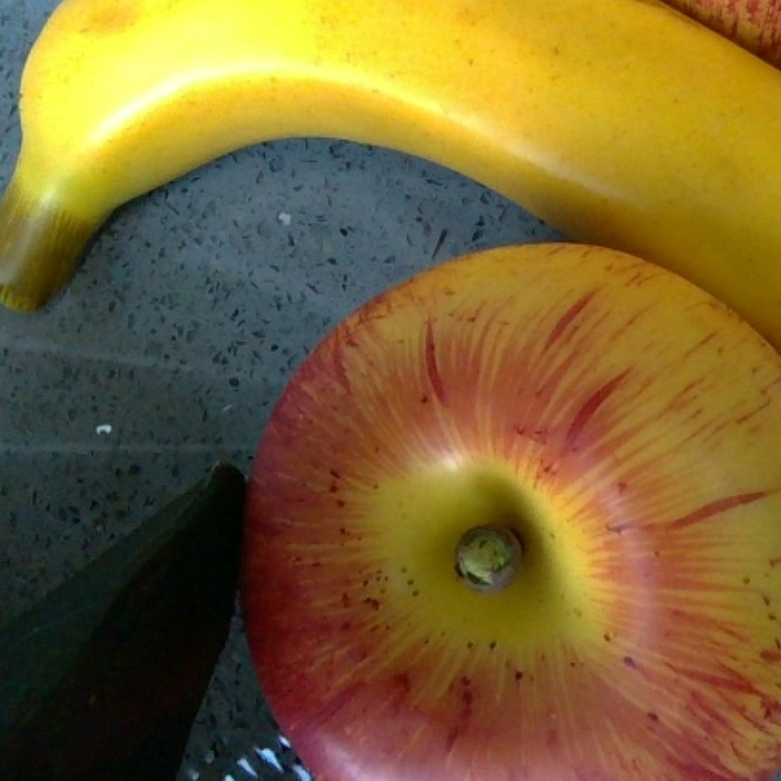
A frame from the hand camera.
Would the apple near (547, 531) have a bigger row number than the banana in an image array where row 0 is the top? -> Yes.
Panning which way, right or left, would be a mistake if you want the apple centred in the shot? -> Left.
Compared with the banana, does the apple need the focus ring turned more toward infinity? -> No.
